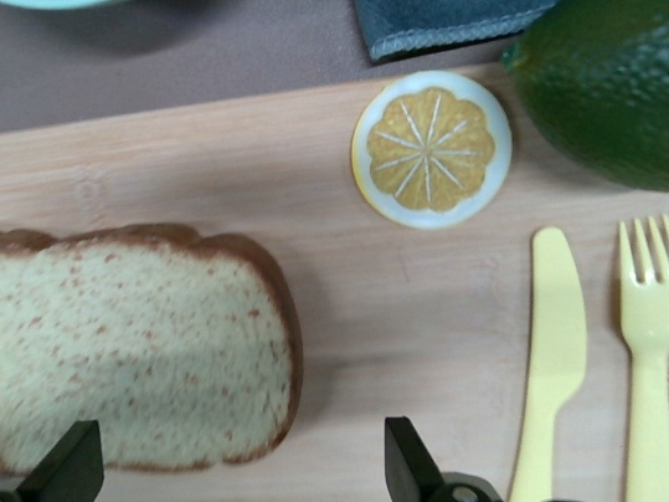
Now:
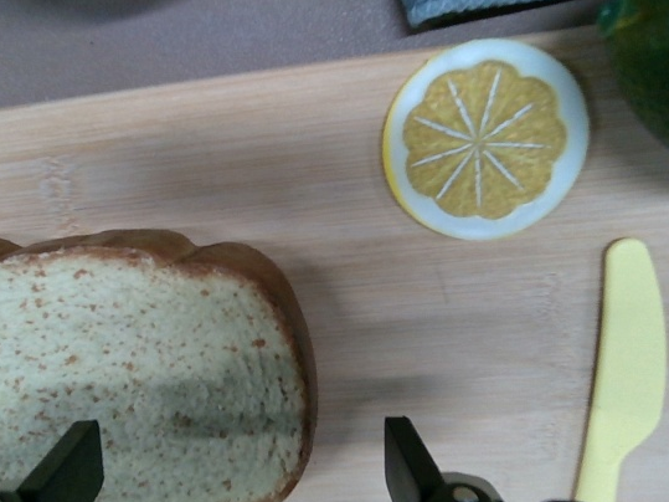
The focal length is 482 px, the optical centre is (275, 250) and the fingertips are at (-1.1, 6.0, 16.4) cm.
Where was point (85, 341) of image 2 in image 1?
[112, 313]
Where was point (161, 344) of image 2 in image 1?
[175, 315]
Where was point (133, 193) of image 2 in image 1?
[152, 193]
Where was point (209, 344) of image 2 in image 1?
[213, 315]
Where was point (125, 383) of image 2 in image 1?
[145, 349]
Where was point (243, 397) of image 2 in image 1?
[241, 359]
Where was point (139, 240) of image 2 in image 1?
[158, 230]
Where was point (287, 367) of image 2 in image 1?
[276, 332]
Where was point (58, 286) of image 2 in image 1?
[92, 268]
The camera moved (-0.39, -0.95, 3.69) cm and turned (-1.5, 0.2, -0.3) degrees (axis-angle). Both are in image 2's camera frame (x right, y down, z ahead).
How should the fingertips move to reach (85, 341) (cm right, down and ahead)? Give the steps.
Same point in image 1: (112, 313)
Lens distortion: small
With the camera's turn undone = (112, 313) rotated by (1.5, -0.2, 0.3) degrees = (110, 299)
Shift in y = 299 − 341 = -42 px
Pixels from centre = 299 − 250 = 49 px
Depth = (focal length × move down − pixels from centre × move ahead) ÷ shift = (482 × (-0.95) − 49 × 3.69) ÷ (-42) = (-457.9 − 180.81) ÷ (-42) = -638.71 ÷ (-42) = 15.2 cm
Right of the camera = (x − centre x) × depth ÷ focal length = (85 − 275) × 15.2 ÷ 482 = -6.0 cm
Down from the camera = (y − centre y) × depth ÷ focal length = (341 − 250) × 15.2 ÷ 482 = 2.9 cm
From the fingertips = (right, down, depth) − fingertips = (-6.0, 2.9, 15.2) − (-1.1, 6.0, 16.4) = (-4.9, -3.1, -1.2) cm
Would closing now pinch that exact spot? no
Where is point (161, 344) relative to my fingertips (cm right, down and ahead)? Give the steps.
Same point in image 1: (175, 315)
Lens distortion: small
With the camera's turn undone = (175, 315) rotated by (1.5, -0.2, 0.3) degrees = (173, 302)
Shift in y = 302 − 344 = -42 px
Pixels from centre = 302 − 250 = 52 px
Depth = (focal length × move down − pixels from centre × move ahead) ÷ shift = (482 × (-0.95) − 52 × 3.69) ÷ (-42) = (-457.9 − 191.88) ÷ (-42) = -649.78 ÷ (-42) = 15.5 cm
Right of the camera = (x − centre x) × depth ÷ focal length = (161 − 275) × 15.5 ÷ 482 = -3.7 cm
Down from the camera = (y − centre y) × depth ÷ focal length = (344 − 250) × 15.5 ÷ 482 = 3.0 cm
From the fingertips = (right, down, depth) − fingertips = (-3.7, 3.0, 15.5) − (-1.1, 6.0, 16.4) = (-2.6, -3.0, -0.9) cm
Would closing now pinch that exact spot? no
